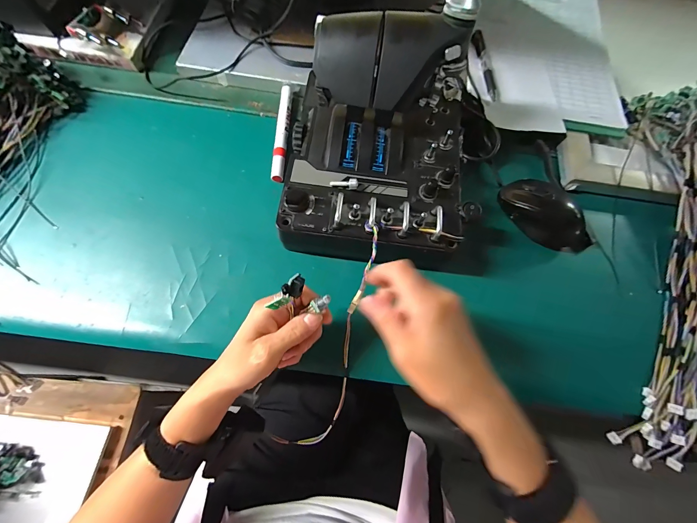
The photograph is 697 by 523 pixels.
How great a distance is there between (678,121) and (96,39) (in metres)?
0.793

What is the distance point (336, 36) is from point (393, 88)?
0.071m

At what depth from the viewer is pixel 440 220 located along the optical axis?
0.925 ft

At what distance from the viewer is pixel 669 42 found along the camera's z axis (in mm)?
632

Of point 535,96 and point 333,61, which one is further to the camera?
point 535,96

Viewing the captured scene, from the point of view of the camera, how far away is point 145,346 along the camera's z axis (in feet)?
0.948

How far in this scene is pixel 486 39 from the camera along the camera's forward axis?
0.442 meters

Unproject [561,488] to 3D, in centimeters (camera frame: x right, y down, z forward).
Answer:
(13.8, 14.7, 19.4)

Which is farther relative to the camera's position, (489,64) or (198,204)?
(489,64)

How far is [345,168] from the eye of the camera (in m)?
0.317

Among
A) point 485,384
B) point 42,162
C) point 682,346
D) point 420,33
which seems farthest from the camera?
point 42,162

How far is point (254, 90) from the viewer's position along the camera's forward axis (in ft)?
1.352

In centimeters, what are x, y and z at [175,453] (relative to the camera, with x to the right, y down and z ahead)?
(-14.1, 15.7, 24.3)

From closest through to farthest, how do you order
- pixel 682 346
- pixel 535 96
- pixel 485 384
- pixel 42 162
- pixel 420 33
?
pixel 485 384 → pixel 420 33 → pixel 682 346 → pixel 42 162 → pixel 535 96

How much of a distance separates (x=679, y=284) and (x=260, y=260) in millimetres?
474

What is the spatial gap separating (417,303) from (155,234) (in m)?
0.295

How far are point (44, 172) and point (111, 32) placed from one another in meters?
0.214

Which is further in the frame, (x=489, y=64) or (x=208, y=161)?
(x=489, y=64)

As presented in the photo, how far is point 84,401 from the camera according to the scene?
50.6 cm

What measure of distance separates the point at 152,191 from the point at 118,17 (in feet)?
0.854

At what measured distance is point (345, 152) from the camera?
31.8 cm

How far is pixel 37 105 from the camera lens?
360 mm

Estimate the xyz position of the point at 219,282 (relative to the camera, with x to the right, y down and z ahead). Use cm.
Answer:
(-13.5, 2.2, 31.2)
